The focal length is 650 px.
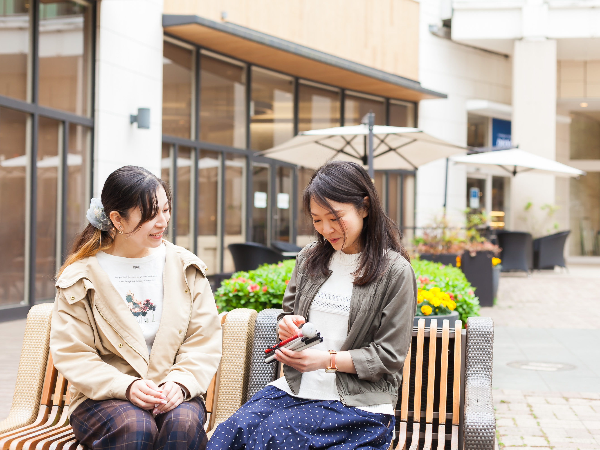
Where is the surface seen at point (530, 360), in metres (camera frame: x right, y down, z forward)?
(2.28, 1.34, 6.37)

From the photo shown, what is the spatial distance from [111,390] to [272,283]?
2.54 m

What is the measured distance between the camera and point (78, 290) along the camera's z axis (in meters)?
2.49

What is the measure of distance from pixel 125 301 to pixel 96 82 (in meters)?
8.03

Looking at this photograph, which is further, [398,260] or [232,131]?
[232,131]

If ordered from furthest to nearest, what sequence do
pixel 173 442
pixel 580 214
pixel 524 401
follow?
pixel 580 214, pixel 524 401, pixel 173 442

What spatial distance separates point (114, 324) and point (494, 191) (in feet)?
62.6

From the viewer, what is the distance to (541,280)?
49.8 ft

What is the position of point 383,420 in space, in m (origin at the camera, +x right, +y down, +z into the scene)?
(0.31, 0.72, 2.38)

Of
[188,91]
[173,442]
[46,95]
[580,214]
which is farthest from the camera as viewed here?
[580,214]

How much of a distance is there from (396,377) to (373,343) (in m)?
0.21

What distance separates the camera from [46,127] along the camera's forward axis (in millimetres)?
9145

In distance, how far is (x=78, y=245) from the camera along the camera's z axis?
8.73 feet

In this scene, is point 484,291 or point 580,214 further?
point 580,214

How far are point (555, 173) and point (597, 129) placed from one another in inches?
340

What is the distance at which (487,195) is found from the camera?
65.5 ft

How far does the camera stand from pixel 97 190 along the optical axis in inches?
387

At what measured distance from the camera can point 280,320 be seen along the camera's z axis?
8.12ft

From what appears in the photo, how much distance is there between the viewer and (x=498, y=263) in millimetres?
11423

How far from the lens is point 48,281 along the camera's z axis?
30.9 ft

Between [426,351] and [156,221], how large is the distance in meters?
1.36

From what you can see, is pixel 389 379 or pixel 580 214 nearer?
pixel 389 379

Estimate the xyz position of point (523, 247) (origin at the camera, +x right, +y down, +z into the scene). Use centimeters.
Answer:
(542, 54, 1561)
